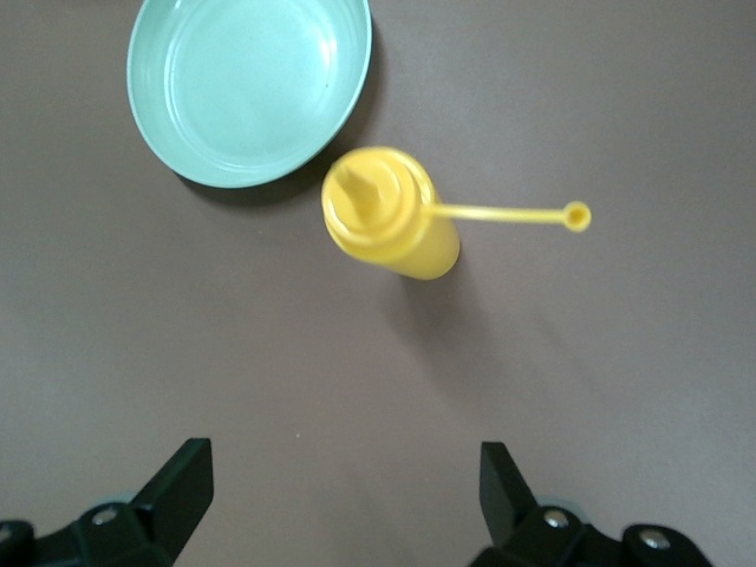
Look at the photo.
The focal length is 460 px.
Direction check: does moving the yellow bottle to the mint green plate at (x=245, y=85) mean going left or right in the image?
left
which way does the mint green plate at (x=245, y=85) move in the image to get to the yellow bottle, up or down?
down
Is the yellow bottle at a larger or smaller distance from the camera than the mint green plate at (x=245, y=85)? Say farther or closer.
closer
